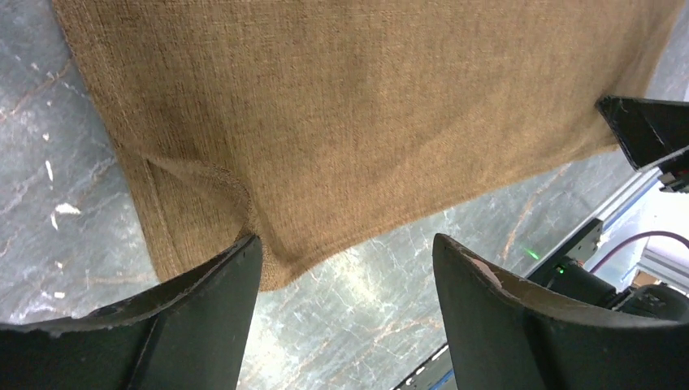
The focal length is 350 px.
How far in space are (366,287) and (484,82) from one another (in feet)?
0.552

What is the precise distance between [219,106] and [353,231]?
4.53 inches

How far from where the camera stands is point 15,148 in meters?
0.125

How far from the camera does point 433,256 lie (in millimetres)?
145

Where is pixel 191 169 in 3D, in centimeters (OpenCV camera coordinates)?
(-7.2, -1.2, 15.8)

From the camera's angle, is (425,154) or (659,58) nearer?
(425,154)

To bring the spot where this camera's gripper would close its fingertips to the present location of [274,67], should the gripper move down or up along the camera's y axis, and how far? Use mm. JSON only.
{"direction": "up", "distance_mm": 77}

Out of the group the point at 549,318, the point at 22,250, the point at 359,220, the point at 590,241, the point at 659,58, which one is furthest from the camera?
the point at 590,241

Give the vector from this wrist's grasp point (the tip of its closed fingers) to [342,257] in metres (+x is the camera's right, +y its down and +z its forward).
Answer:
(-0.003, 0.023, 0.090)

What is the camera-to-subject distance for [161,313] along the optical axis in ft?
0.230

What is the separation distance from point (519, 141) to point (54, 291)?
1.023ft

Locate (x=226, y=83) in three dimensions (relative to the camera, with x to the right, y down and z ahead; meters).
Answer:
(-0.054, -0.049, 0.152)

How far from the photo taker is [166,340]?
7.1cm

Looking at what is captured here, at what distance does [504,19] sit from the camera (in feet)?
0.712

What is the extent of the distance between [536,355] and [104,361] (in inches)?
2.91

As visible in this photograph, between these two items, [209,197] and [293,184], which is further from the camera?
[293,184]

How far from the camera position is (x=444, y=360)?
40.1 centimetres

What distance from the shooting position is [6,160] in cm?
12.5

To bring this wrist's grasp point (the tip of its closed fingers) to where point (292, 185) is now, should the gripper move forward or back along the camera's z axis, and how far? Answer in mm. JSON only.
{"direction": "forward", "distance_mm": 42}

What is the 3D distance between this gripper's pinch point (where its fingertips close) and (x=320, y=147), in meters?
0.062

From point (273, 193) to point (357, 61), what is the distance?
82mm

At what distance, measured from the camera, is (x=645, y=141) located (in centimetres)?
29.6

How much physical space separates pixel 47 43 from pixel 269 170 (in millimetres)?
95

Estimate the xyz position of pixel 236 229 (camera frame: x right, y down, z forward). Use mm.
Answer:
(-60, 18, 186)

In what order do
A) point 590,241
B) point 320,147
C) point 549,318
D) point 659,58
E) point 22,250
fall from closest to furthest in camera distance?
point 549,318 < point 22,250 < point 320,147 < point 659,58 < point 590,241

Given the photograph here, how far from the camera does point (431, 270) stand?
30.6 cm

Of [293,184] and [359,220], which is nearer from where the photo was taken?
[293,184]
